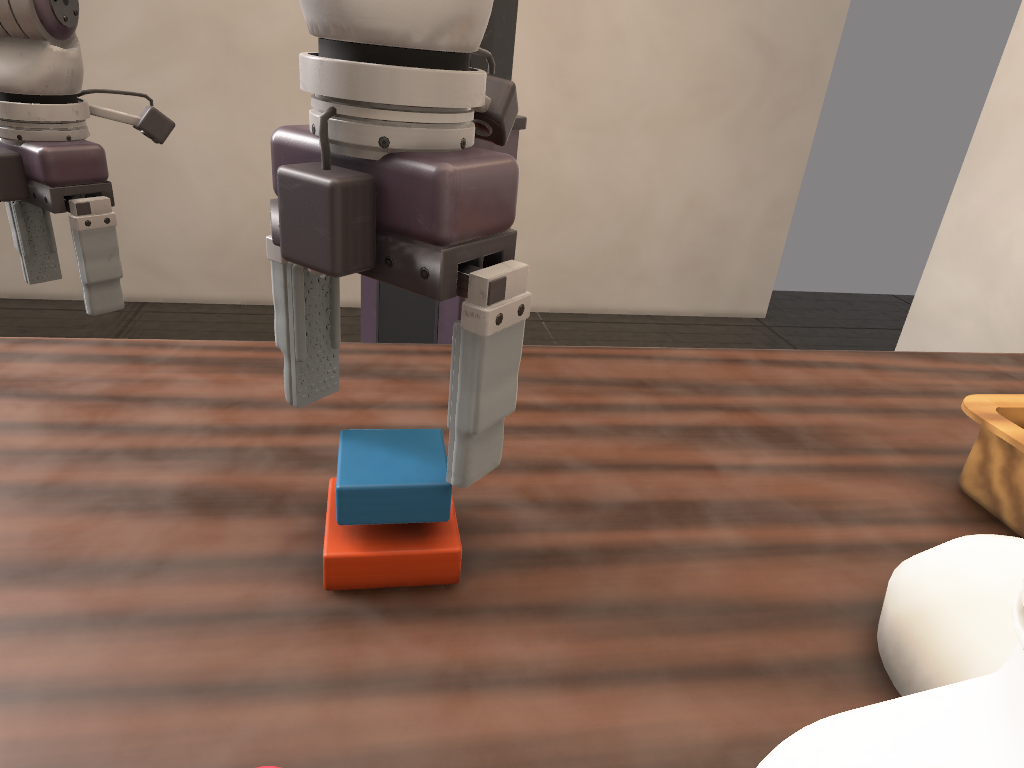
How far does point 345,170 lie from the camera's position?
25.7cm

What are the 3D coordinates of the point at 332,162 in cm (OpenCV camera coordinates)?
(-6.8, -8.4, 26.6)

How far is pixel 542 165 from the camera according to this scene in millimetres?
2651

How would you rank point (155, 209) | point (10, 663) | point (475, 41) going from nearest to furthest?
point (475, 41) < point (10, 663) < point (155, 209)

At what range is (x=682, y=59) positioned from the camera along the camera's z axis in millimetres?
2570

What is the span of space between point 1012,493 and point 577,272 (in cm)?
250.2

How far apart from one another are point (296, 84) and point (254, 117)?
0.604 ft

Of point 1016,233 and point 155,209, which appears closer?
point 1016,233

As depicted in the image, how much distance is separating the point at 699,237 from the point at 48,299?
250.2cm

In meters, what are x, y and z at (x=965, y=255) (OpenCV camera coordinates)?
(1.194, -0.338, 1.845)

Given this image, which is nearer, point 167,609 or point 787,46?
point 167,609

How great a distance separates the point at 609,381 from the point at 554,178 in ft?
7.403

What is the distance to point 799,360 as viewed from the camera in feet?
2.125

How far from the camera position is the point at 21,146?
53.9cm

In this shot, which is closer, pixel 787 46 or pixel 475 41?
pixel 475 41

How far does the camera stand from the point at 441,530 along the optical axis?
34.2 cm

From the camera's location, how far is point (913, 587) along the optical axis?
1.034ft

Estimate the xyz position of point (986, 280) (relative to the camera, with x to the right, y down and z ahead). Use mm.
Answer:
(1206, -263, 1782)

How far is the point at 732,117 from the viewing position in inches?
106.28

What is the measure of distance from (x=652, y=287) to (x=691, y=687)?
2.767 m

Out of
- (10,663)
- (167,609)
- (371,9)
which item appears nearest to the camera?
(371,9)

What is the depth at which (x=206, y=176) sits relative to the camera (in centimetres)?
245.7

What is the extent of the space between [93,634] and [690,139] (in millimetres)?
2771
